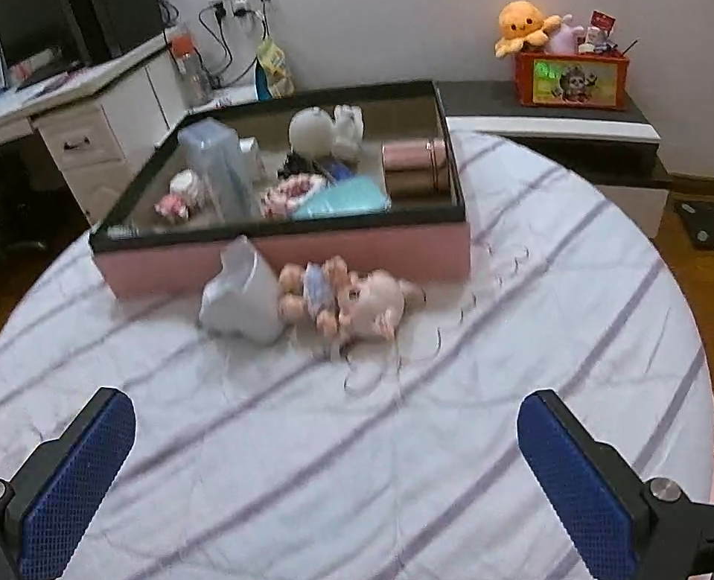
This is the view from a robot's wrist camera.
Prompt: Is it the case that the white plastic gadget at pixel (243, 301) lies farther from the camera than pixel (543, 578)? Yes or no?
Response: Yes

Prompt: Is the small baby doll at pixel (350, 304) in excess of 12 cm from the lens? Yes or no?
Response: Yes

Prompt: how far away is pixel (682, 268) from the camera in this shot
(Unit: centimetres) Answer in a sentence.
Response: It's roughly 116.7 cm from the lens.

